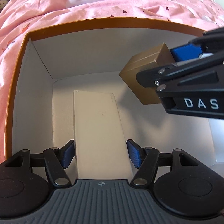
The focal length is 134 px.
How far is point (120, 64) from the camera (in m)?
0.215
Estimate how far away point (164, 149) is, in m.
0.192
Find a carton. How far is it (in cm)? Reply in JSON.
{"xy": [133, 78], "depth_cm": 15.4}
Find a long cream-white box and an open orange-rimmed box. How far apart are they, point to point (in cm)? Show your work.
Long cream-white box: at (98, 130), depth ≈ 13.3 cm
Open orange-rimmed box: at (16, 91), depth ≈ 10.8 cm
Difference across the image ≈ 8.7 cm
Depth difference = 13.3 − 10.8 = 2.5 cm
Total distance = √(difference across the image² + depth difference²) = √(8.7² + 2.5²) = 9.1 cm
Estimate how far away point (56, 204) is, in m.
0.043
